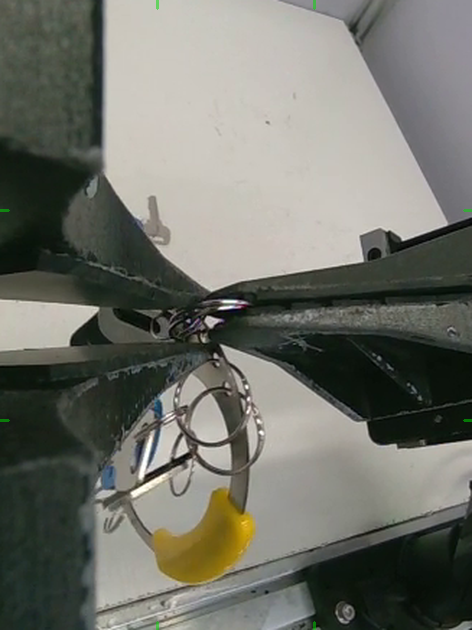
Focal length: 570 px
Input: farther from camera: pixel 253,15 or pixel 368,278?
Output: pixel 253,15
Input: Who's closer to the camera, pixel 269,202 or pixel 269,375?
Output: pixel 269,375
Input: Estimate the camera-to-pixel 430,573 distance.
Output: 37.7 centimeters
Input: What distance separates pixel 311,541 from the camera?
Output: 40.3 centimeters
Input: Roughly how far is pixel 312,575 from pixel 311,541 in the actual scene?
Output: 2.4 centimeters
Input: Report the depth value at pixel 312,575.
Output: 38.7 centimeters
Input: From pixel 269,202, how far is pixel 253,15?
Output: 33.5 centimeters
